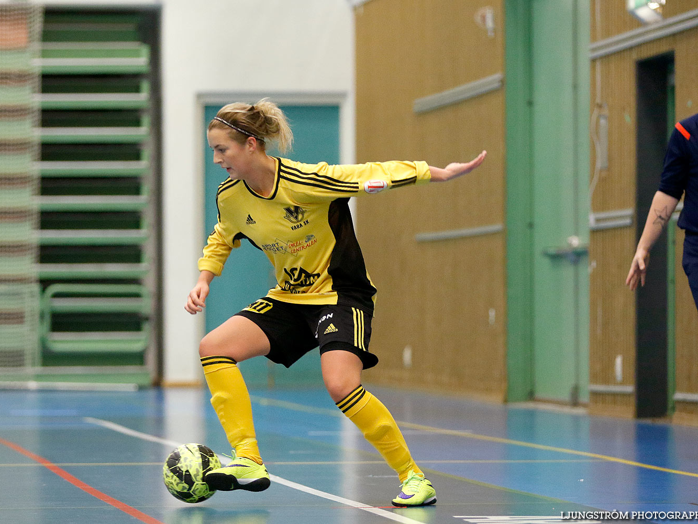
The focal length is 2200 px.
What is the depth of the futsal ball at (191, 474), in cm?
837.5
